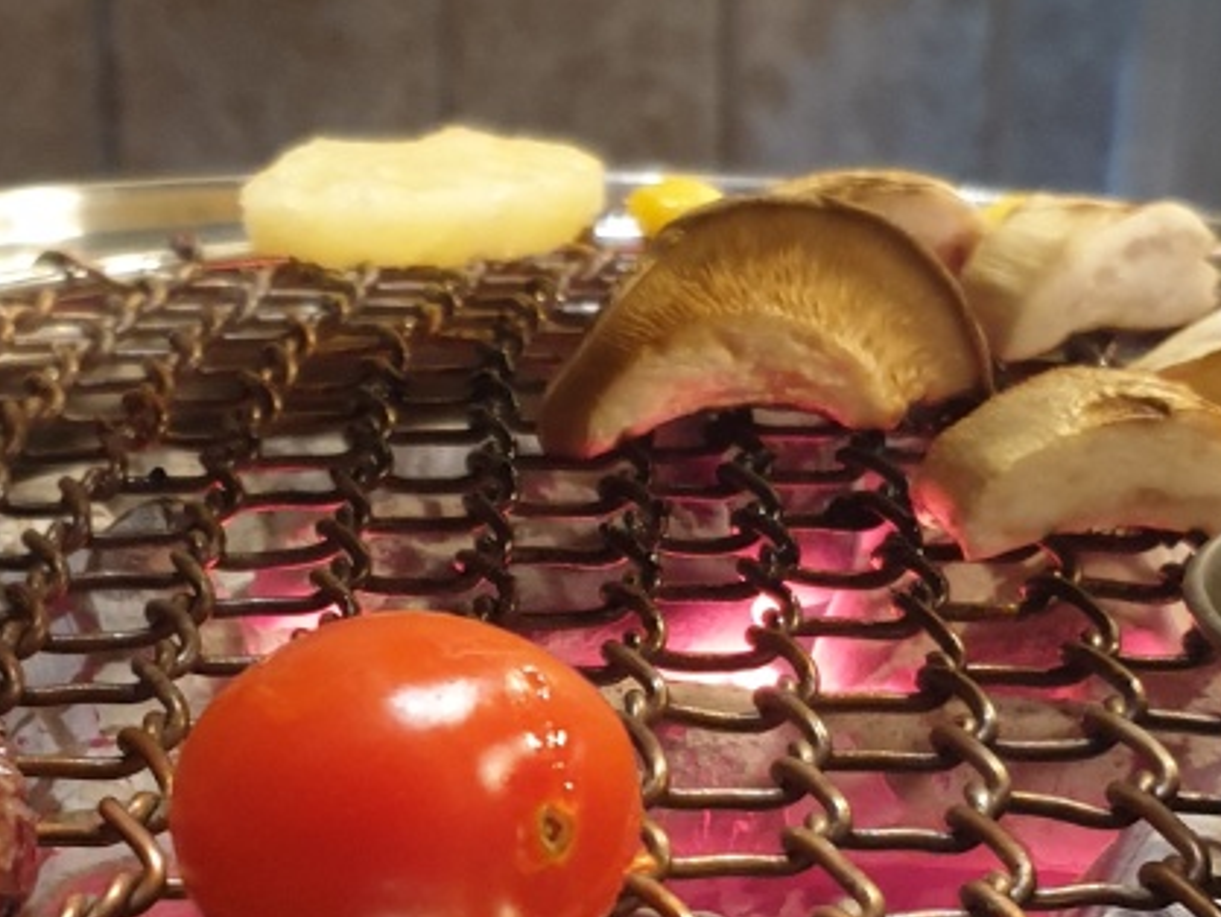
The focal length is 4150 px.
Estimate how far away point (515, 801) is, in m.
0.308
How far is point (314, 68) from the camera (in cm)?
91.3
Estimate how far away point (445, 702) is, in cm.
31.2
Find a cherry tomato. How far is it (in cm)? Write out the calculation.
Pixel: (404, 810)
Edges: (176, 836), (638, 787)
Size in pixels = √((638 - 176)² + (836 - 787)²) = 465 px
True size ≈ 3.5 cm
Distance = focal length · true size / size in pixels = 4150 · 3.5 / 465 = 31.2 cm
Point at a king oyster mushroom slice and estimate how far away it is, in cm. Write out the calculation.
Pixel: (769, 328)
Edges: (544, 395), (959, 296)
Size in pixels = √((959 - 544)² + (395 - 296)²) = 427 px
True size ≈ 4.5 cm
Distance = focal length · true size / size in pixels = 4150 · 4.5 / 427 = 43.7 cm
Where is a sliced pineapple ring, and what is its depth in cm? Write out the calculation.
Pixel: (425, 197)
Edges: (243, 205), (606, 188)
Size in pixels = √((606 - 243)² + (205 - 188)²) = 363 px
True size ≈ 4.5 cm
Distance = focal length · true size / size in pixels = 4150 · 4.5 / 363 = 51.4 cm
